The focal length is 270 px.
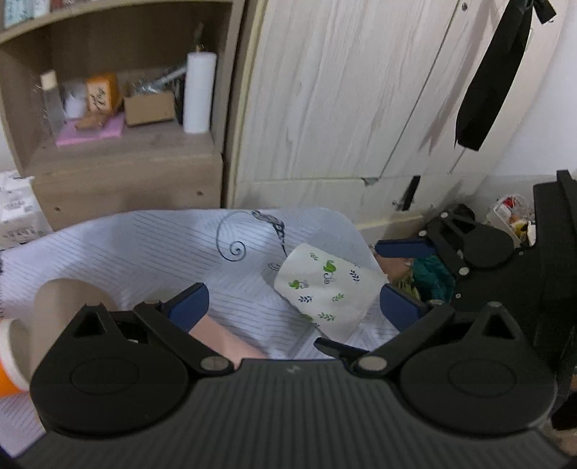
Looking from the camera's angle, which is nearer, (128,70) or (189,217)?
(189,217)

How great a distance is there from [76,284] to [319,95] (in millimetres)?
459

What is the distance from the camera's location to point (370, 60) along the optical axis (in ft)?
1.371

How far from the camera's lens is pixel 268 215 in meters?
0.302

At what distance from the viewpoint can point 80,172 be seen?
41.0 cm

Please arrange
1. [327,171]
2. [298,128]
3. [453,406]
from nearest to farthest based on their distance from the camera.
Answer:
[453,406] → [298,128] → [327,171]

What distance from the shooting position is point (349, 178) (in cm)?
65.6

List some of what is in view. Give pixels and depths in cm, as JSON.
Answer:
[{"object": "striped cloth", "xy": [152, 252], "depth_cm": 22.5}, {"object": "leaf-printed paper cup", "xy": [326, 289], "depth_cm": 20.3}]

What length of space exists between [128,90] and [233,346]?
692mm

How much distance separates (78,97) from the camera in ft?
1.521

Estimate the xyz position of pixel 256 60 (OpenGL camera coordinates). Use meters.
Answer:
(-0.054, 0.252, -0.365)

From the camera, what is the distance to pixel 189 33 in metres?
0.528

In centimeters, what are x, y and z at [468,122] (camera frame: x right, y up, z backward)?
(40.6, 22.7, -48.7)

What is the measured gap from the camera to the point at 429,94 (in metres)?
0.518

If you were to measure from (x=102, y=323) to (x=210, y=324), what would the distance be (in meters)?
0.104

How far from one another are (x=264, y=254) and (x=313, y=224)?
0.247 feet

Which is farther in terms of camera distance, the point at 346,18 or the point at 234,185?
the point at 234,185

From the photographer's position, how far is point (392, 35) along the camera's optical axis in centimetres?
38.4
